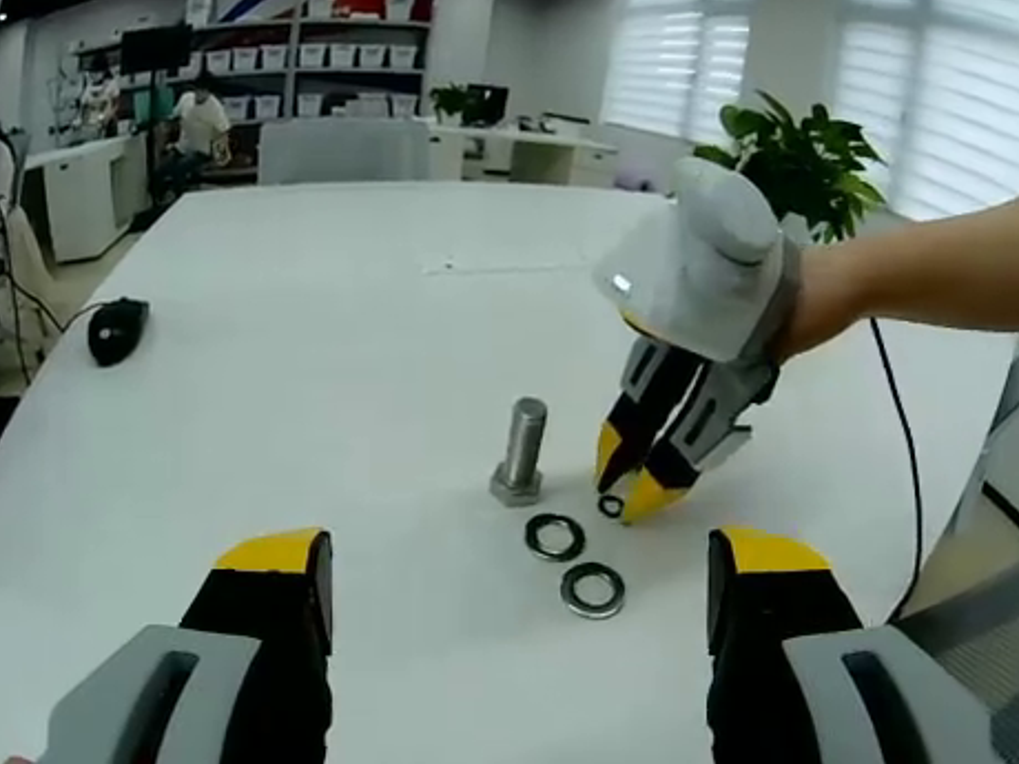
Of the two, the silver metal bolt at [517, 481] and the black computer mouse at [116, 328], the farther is the black computer mouse.
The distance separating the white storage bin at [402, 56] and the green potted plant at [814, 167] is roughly 5042 millimetres.
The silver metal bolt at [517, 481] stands 66 millimetres high.
